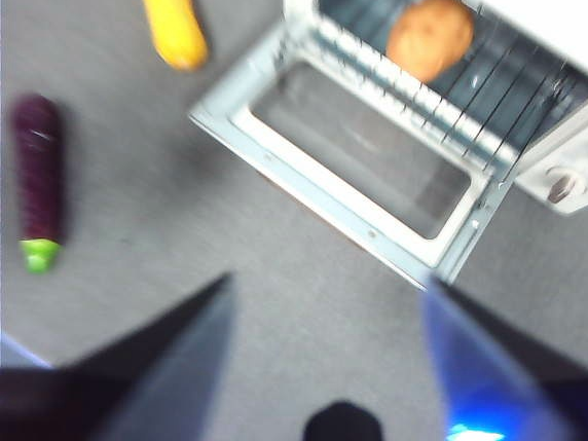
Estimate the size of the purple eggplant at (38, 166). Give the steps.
Real size ≈ 16.7 cm
Edge pixels: (35, 95), (43, 272)
Apparent size = √((43 - 35)² + (272 - 95)²) = 177 px
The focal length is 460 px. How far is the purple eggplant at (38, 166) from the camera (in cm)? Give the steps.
Depth = focal length · real size / apparent size = 460 · 16.7 / 177 = 43.4 cm
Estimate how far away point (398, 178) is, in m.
0.505
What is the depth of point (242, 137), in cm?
44.4
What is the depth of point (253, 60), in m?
0.478
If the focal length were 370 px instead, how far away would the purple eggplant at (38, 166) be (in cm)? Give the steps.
Depth = focal length · real size / apparent size = 370 · 16.7 / 177 = 34.9 cm
